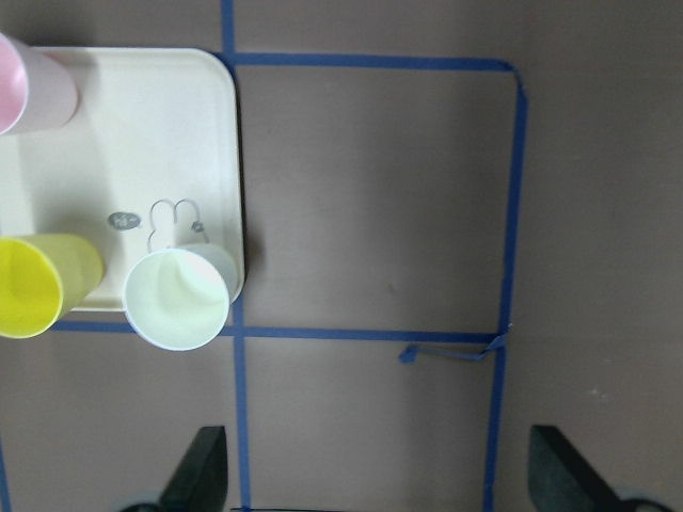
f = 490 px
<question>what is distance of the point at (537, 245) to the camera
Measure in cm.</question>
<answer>That's 43.0 cm.</answer>
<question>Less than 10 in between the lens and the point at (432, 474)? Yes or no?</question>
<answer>No.</answer>
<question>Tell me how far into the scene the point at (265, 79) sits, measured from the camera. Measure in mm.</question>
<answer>The camera is 402 mm from the point at (265, 79).</answer>
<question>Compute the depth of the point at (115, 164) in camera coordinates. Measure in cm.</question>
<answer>It's about 41.7 cm away.</answer>
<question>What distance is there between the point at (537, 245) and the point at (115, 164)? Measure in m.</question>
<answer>Around 0.367 m.</answer>
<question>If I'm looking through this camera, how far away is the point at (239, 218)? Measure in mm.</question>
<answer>It's 422 mm away.</answer>
